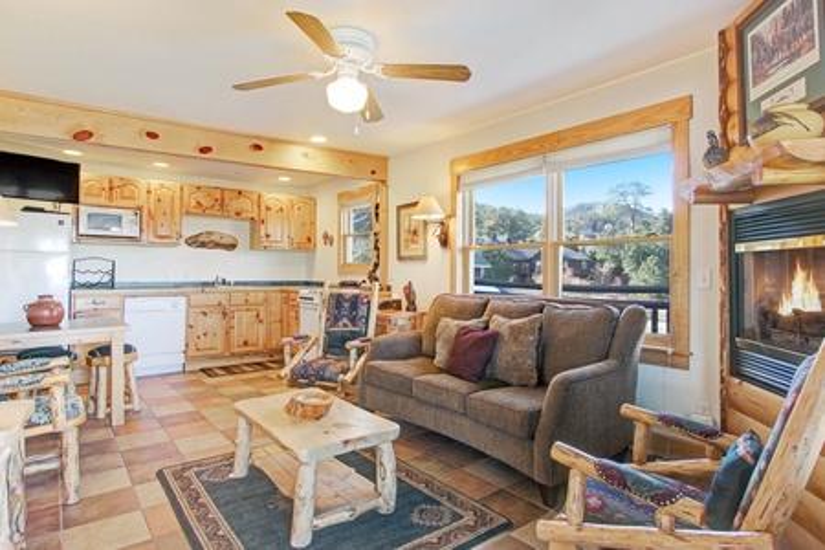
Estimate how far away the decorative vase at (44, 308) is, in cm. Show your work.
Edge pixels: (24, 310), (64, 310)
Actual size: about 27.8 cm
Size in pixels = 64 - 24 = 40 px
Focal length: about 470 px
Distance from the camera = focal length * actual size / size in pixels = 470 * 27.8 / 40 = 326.6 cm
